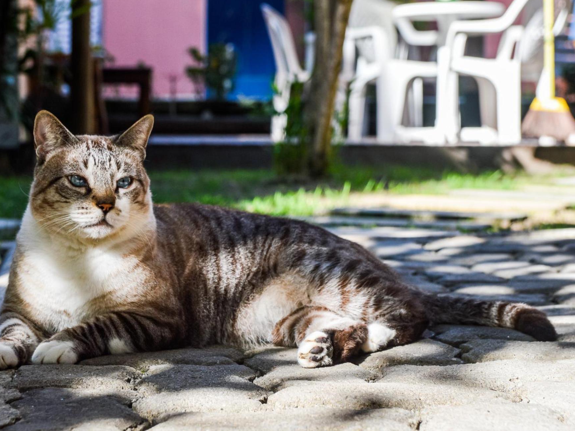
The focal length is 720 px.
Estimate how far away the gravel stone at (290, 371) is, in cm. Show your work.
Edge pixels: (254, 382), (365, 369)
Physical size ≈ 36.5 cm
Size in the image = √((365 - 254)² + (382 - 369)²) = 112 px
Distance = focal length × physical size / size in the image = 720 × 36.5 / 112 = 234.6 cm
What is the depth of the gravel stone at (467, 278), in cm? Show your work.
Edge pixels: (438, 282), (504, 278)
Physical size ≈ 34.7 cm
Size in the image = √((504 - 438)² + (282 - 278)²) = 66 px
Distance = focal length × physical size / size in the image = 720 × 34.7 / 66 = 378.5 cm
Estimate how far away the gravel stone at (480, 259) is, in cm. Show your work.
Edge pixels: (449, 262), (512, 255)
Physical size ≈ 37.9 cm
Size in the image = √((512 - 449)² + (262 - 255)²) = 63 px
Distance = focal length × physical size / size in the image = 720 × 37.9 / 63 = 433.1 cm
